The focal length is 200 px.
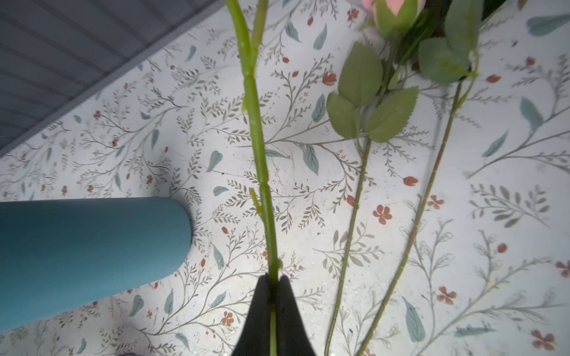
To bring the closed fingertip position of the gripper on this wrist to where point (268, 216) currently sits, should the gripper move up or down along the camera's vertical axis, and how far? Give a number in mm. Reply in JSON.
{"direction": "up", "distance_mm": 31}

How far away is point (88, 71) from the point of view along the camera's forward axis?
367 millimetres

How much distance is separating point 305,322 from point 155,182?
0.985 feet

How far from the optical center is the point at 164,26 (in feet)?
1.070

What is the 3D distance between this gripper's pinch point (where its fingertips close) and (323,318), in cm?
14.6

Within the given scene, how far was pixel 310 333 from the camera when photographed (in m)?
0.062

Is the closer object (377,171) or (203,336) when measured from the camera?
(377,171)

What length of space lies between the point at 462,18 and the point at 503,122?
0.299 feet

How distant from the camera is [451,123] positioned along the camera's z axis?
0.182 meters

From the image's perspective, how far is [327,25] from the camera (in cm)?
23.8

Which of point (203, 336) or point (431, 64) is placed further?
point (203, 336)

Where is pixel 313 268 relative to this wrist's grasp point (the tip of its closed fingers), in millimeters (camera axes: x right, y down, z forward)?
(39, 42, 117)

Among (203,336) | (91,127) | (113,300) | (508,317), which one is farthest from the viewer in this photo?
(91,127)

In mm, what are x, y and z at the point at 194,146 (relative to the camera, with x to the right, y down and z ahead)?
(-115, -37, 282)

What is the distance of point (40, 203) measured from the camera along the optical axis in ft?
0.501

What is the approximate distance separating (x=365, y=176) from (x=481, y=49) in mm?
150

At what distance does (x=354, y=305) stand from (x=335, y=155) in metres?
0.142

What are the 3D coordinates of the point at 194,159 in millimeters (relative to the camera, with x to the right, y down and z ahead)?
(-115, -20, 280)

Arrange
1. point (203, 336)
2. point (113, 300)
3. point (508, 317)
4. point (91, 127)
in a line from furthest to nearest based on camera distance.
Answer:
1. point (91, 127)
2. point (113, 300)
3. point (203, 336)
4. point (508, 317)

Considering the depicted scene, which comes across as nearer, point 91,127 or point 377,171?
point 377,171

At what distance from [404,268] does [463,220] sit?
0.065 meters

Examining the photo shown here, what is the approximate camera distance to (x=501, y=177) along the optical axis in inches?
6.75

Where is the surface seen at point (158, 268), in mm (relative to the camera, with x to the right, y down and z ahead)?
(-132, 98, 224)

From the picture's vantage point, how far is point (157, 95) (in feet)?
1.036

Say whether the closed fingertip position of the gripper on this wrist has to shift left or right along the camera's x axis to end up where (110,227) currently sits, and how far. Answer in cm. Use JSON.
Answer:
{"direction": "left", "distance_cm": 14.7}

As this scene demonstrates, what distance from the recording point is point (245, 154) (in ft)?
0.835

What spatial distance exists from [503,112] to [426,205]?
9.9 cm
